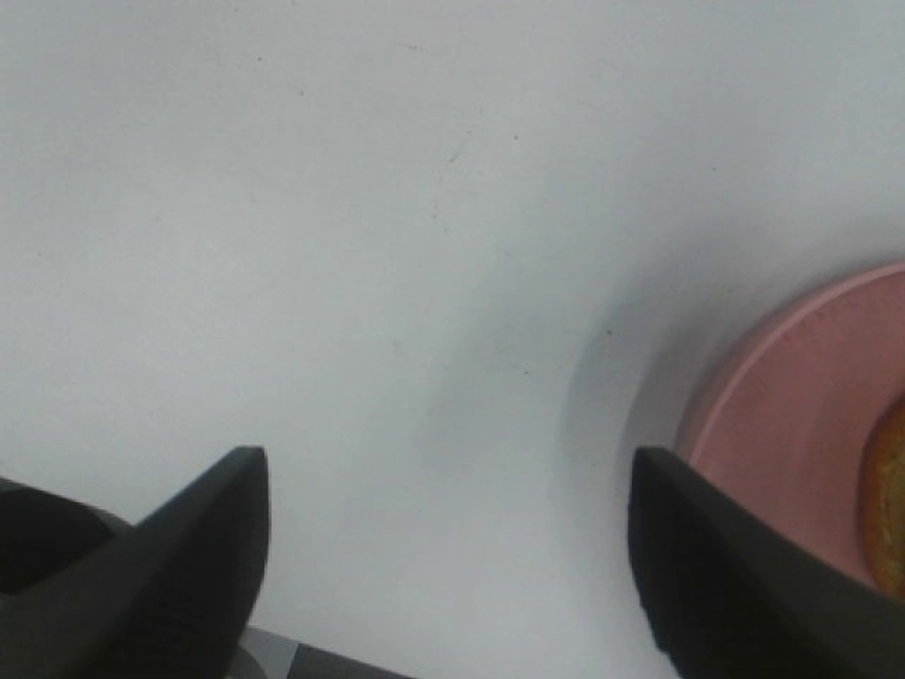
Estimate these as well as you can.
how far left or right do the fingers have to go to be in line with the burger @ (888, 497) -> Right by 16.5 centimetres.
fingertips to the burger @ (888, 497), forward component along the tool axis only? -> Approx. 11.9 centimetres.
